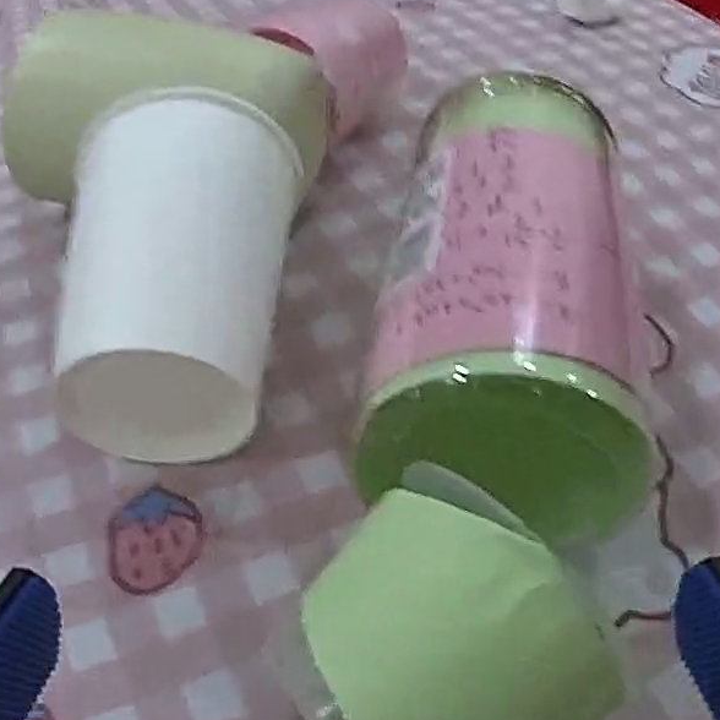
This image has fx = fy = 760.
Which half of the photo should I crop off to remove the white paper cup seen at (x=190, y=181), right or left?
left
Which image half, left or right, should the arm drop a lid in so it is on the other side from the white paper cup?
right
